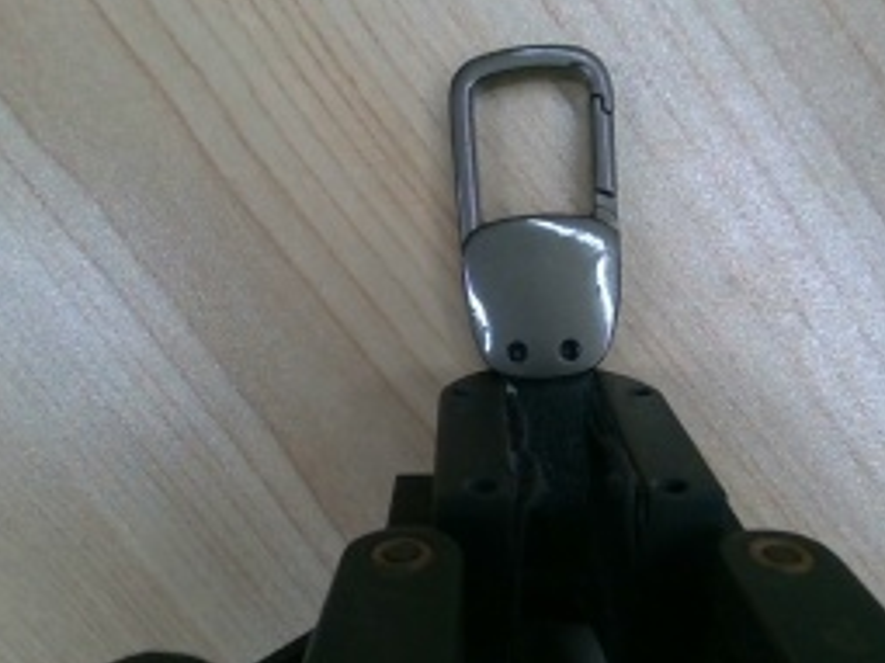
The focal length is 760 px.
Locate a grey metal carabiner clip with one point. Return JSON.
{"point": [536, 199]}
